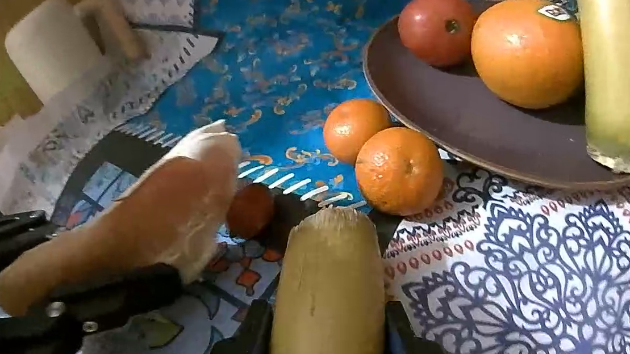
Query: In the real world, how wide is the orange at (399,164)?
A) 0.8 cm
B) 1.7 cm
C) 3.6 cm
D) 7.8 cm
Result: C) 3.6 cm
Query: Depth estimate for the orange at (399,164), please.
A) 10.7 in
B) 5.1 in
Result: B) 5.1 in
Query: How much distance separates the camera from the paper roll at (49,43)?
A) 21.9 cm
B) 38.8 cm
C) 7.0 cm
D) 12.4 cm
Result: A) 21.9 cm
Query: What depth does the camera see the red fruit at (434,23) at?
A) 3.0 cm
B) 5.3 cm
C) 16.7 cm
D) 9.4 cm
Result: C) 16.7 cm
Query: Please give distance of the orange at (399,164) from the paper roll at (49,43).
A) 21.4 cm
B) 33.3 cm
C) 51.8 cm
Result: B) 33.3 cm
